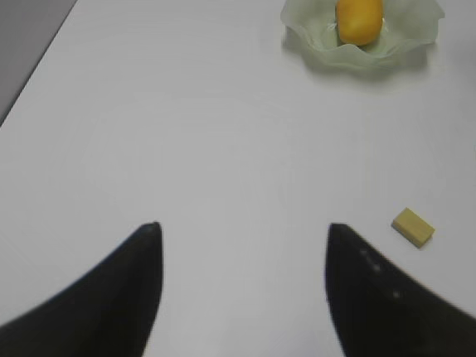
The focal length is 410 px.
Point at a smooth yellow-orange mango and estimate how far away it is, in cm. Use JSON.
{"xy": [360, 7], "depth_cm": 55.3}
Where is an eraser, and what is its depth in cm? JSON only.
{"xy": [411, 226], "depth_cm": 38.0}
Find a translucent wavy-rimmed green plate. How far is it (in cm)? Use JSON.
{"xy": [413, 13], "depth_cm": 57.4}
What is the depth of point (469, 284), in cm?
35.4
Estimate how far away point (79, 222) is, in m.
0.399
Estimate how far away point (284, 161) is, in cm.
44.5
